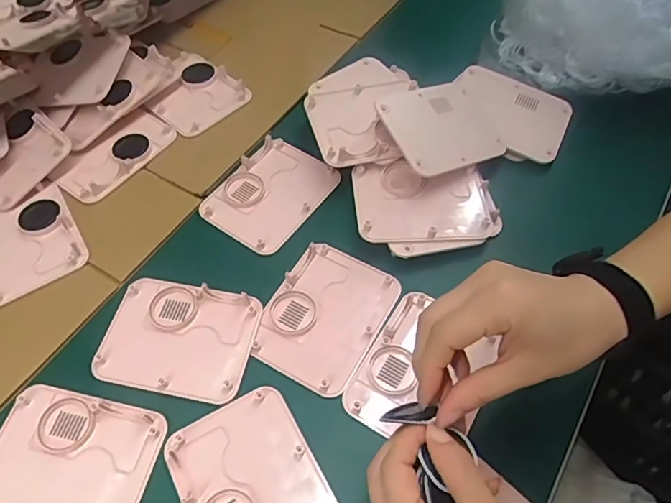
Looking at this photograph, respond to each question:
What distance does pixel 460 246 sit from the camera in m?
0.49

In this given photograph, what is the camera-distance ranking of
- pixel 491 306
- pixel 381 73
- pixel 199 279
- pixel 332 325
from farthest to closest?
pixel 381 73
pixel 199 279
pixel 332 325
pixel 491 306

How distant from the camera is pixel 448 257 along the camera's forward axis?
491 mm

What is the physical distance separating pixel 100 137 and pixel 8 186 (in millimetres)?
103

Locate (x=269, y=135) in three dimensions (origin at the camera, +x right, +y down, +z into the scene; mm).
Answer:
(-71, -123, 565)

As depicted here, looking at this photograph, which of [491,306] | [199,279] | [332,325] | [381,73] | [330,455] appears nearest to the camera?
[491,306]

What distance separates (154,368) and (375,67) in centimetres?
38.6

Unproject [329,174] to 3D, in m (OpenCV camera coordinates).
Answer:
(-0.006, -0.080, 0.547)

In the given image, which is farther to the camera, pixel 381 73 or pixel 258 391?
pixel 381 73

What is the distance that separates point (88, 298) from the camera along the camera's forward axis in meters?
0.48

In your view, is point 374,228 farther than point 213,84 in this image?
No

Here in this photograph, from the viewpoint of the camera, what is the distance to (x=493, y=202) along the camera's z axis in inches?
21.72

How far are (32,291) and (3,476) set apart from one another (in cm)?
15.8

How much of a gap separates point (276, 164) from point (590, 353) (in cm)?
36.2

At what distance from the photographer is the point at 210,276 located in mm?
520

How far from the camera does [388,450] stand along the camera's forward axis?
301 mm

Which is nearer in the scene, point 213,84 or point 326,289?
point 326,289

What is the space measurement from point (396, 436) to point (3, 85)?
0.58 m

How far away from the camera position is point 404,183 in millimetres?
527

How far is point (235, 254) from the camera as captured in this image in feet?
1.68

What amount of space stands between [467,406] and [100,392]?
29.5cm

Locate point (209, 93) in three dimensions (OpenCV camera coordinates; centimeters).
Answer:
(-14.7, -18.5, 62.1)

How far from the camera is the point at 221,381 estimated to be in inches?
16.83
